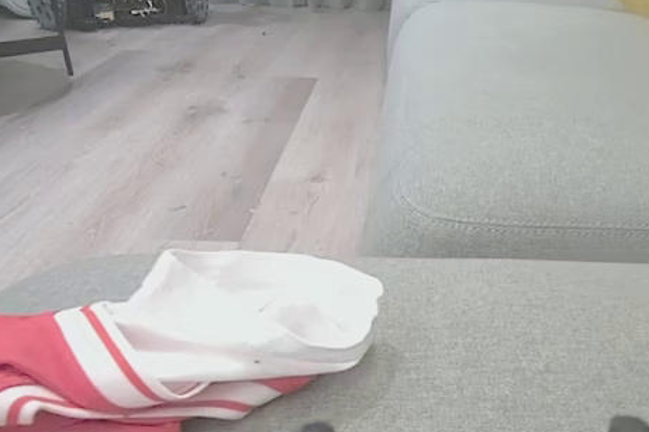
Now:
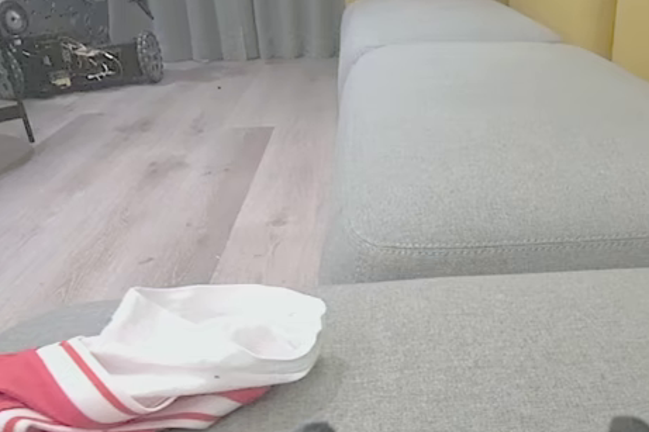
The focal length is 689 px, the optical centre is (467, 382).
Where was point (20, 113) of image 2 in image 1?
[61, 44]
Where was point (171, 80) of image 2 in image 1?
[215, 22]
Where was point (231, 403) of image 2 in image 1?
[270, 391]
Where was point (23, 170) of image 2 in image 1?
[60, 104]
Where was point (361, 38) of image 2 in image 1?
out of view
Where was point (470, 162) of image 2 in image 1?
[534, 133]
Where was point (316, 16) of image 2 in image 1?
out of view
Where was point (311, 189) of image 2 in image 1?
[352, 146]
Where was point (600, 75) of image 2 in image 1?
out of view
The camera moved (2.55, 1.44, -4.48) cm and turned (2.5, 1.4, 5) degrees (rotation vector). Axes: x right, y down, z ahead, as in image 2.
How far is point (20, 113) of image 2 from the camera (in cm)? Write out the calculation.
Same point in image 1: (61, 44)
Lens distortion: too large to triangulate
Depth ≈ 210.6 cm
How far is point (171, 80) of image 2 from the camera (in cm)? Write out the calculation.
Same point in image 1: (215, 22)
Lens distortion: small
With the camera's turn undone = (215, 22) rotated by (-2.5, -1.4, -5) degrees = (172, 80)
Parallax in x = 172 − 171 = 1 px, too small to triangulate
Depth ≈ 299.8 cm
